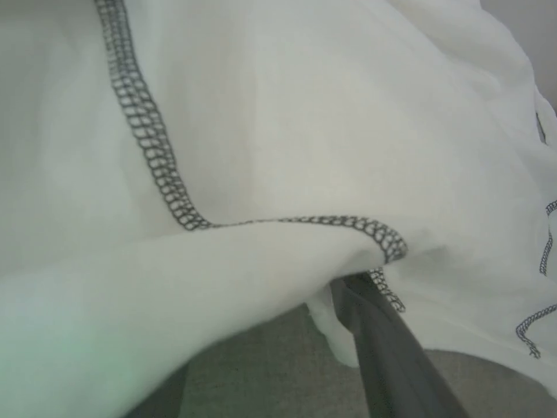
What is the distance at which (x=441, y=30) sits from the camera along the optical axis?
0.185 metres

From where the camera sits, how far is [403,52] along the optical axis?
0.525 ft

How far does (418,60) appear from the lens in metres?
0.165

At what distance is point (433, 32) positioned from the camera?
0.186 meters

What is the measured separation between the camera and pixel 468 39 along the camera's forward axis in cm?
19.1

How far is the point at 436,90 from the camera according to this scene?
165 mm

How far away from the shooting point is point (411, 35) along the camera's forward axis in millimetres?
171

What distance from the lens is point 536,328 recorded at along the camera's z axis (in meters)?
0.175

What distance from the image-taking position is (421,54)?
16.9 cm
